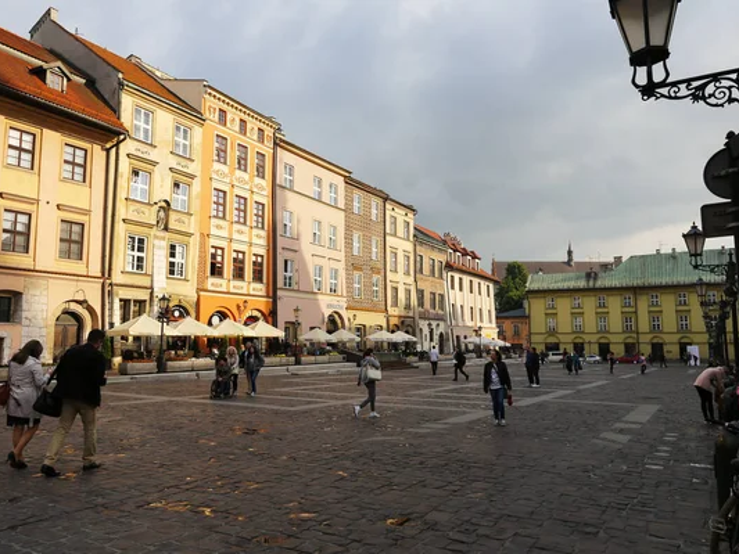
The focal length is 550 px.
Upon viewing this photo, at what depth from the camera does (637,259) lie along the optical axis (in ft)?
255

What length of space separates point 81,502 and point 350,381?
1992 cm

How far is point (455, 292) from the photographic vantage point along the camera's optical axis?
216ft

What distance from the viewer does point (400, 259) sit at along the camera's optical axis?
179 feet

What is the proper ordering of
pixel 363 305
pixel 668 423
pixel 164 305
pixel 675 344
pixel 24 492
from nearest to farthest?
pixel 24 492
pixel 668 423
pixel 164 305
pixel 363 305
pixel 675 344

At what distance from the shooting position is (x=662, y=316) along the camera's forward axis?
238 feet

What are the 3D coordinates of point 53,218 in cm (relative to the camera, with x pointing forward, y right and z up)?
(2662, -1527, 285)

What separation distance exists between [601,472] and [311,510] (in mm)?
4060

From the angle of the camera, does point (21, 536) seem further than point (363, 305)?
No

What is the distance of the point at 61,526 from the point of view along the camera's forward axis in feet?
16.5

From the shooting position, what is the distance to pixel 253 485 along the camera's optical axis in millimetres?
6607

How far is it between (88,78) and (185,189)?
7.93 m

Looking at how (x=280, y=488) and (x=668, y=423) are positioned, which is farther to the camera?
(x=668, y=423)

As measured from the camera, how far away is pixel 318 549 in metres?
4.56

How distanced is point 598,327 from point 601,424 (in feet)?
227

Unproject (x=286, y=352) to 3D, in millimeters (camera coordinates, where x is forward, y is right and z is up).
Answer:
(37242, -5623, -5102)

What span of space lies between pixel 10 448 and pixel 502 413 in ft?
29.6

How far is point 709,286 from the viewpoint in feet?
228

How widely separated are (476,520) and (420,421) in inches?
271

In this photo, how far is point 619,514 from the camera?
5.51m

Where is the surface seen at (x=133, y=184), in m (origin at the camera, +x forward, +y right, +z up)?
(30.36, -12.98, 5.08)

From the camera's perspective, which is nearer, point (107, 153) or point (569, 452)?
point (569, 452)

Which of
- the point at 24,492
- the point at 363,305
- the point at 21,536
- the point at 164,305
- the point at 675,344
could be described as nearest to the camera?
the point at 21,536
